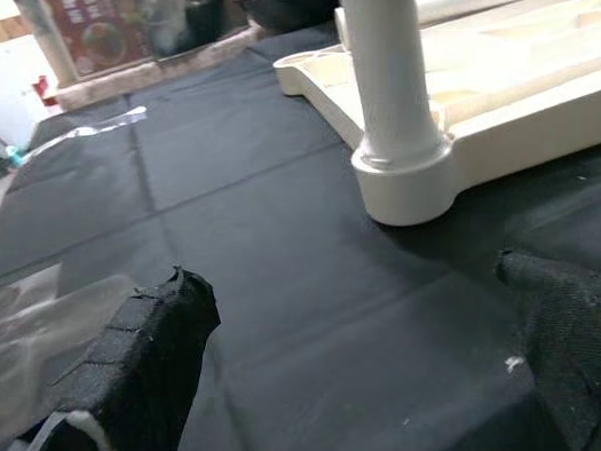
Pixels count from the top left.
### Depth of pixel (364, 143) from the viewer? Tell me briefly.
The depth of pixel (364, 143) is 24.9 cm.

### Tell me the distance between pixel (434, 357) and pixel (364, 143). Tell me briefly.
Measured in 3D, the distance from pixel (434, 357) to pixel (364, 143) is 12.0 cm.

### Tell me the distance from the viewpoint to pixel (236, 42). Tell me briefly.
In this image, the depth of pixel (236, 42) is roughly 114.0 cm.

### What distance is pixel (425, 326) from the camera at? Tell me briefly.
Pixel (425, 326) has a depth from the camera of 18.7 cm.

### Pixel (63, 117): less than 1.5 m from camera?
Yes.

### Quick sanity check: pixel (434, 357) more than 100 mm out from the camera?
Yes.

